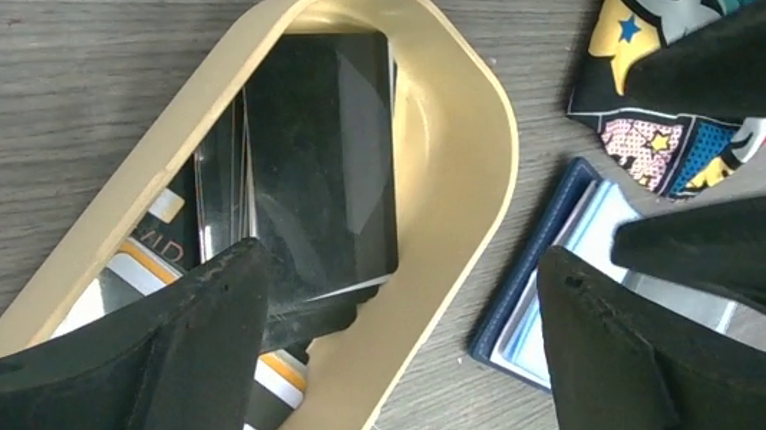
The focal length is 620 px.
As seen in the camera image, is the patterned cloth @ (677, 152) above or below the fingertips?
above
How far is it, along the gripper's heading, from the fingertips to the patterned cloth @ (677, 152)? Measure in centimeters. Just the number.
13.5
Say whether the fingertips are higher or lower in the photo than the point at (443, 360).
higher
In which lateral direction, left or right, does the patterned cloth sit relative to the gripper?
right
